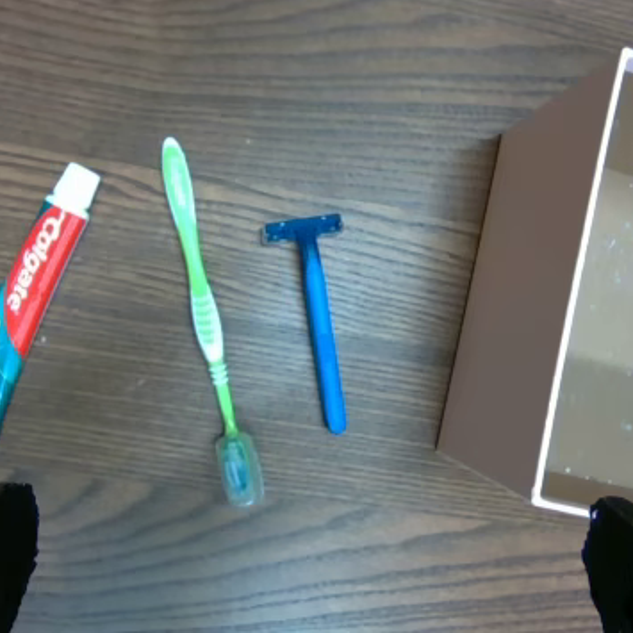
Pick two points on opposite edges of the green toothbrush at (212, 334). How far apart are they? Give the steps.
Physical span ≈ 18.7 cm
Edge pixels: (174, 140), (247, 506)
Span in the image = √((247 - 174)² + (506 - 140)²) = 373 px
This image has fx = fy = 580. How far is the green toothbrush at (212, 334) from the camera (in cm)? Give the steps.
Depth = focal length × physical span / span in the image = 580 × 18.7 / 373 = 29.1 cm
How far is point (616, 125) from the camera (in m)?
0.283
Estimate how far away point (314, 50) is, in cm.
31.6
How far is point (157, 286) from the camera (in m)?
0.298
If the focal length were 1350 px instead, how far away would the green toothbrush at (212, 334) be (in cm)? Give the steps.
Depth = focal length × physical span / span in the image = 1350 × 18.7 / 373 = 67.7 cm
